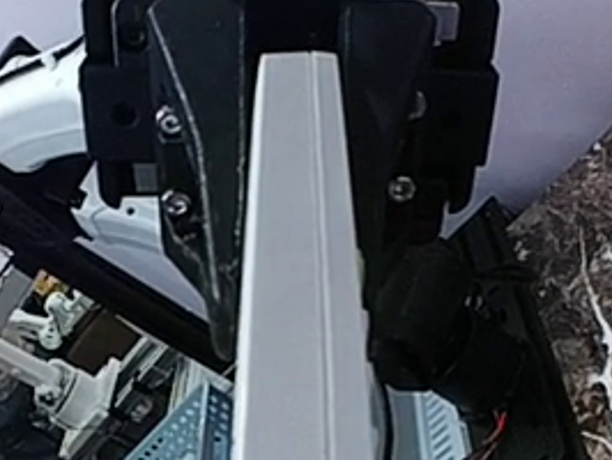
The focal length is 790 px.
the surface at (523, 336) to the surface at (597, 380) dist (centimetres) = 7.9
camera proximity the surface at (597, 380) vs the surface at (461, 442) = surface at (597, 380)
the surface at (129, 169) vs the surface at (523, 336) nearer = surface at (129, 169)
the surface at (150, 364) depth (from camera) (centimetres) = 123.8
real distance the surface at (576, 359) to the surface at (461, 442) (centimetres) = 10.6
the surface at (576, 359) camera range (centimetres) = 49.7
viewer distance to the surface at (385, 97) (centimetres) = 15.3
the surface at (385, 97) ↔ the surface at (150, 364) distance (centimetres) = 114.3
